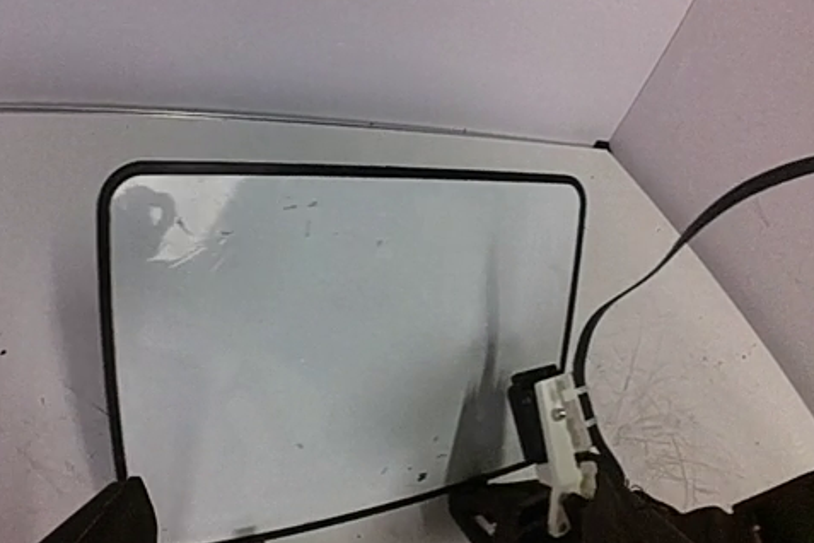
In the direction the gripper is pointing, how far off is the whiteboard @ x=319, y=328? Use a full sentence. Ignoring sideways offset, the whiteboard @ x=319, y=328 is ahead of the fingertips along the gripper's axis by 182 millimetres.
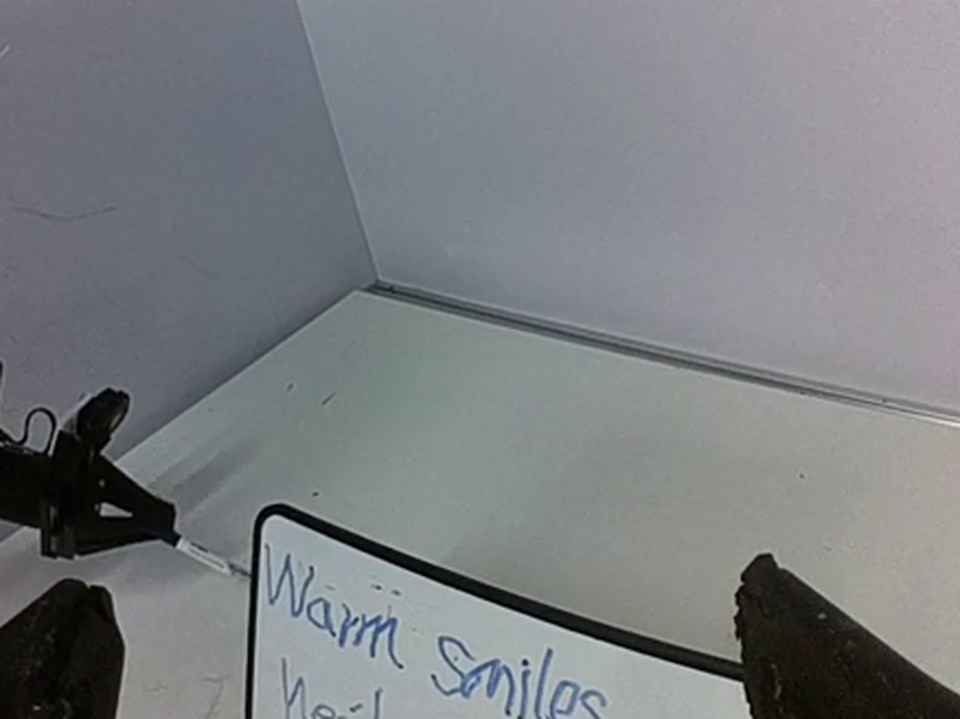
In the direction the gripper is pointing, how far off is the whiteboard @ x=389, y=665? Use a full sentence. Ignoring sideways offset, the whiteboard @ x=389, y=665 is ahead of the fingertips along the gripper's axis by 139 millimetres.
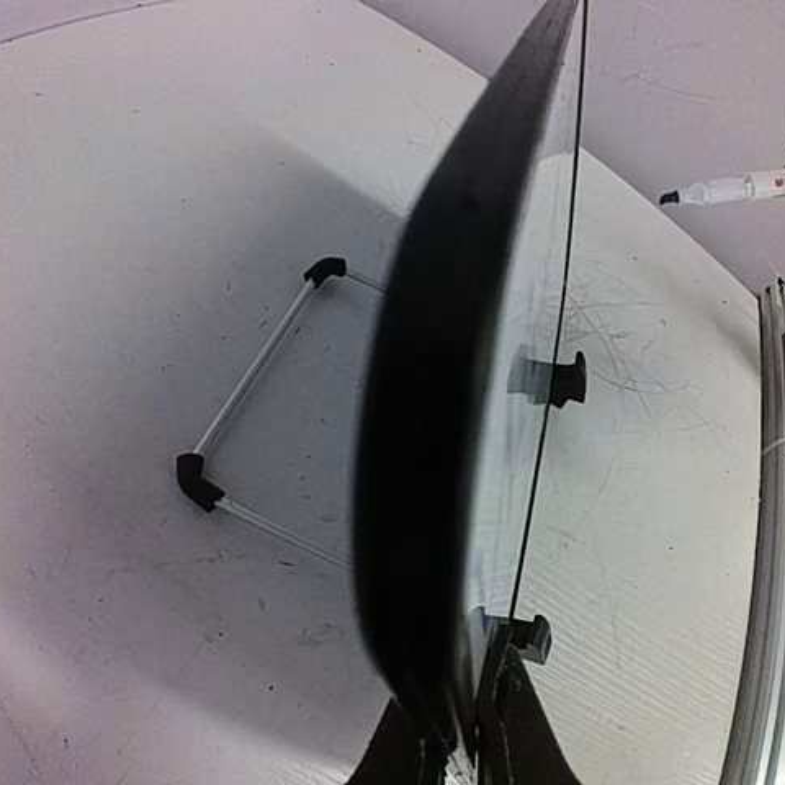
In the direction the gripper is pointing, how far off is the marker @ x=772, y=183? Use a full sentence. Ignoring sideways offset, the marker @ x=772, y=183 is ahead of the fingertips along the gripper's axis by 125 millimetres.
